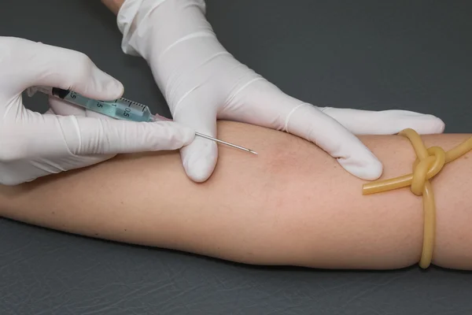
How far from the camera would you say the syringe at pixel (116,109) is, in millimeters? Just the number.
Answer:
429
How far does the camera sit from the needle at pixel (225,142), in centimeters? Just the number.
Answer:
41.3
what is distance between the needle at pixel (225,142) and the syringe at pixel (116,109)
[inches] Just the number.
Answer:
2.3
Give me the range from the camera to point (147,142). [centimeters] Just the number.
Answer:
40.6
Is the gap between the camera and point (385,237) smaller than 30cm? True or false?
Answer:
False
